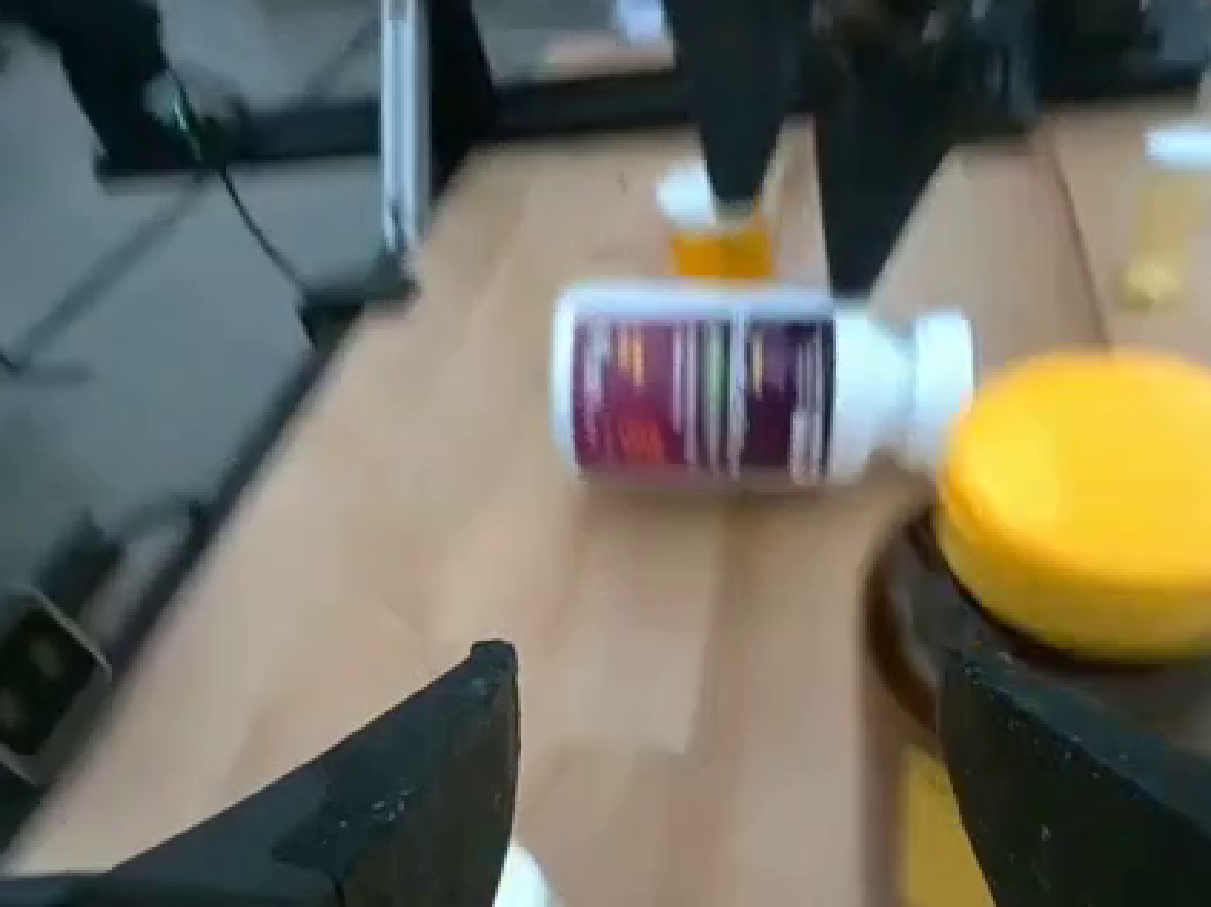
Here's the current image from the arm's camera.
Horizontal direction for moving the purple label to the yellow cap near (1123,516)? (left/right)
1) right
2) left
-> 1
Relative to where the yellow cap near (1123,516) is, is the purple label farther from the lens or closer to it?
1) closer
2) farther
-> 2
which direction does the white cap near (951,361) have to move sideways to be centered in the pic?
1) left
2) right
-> 1
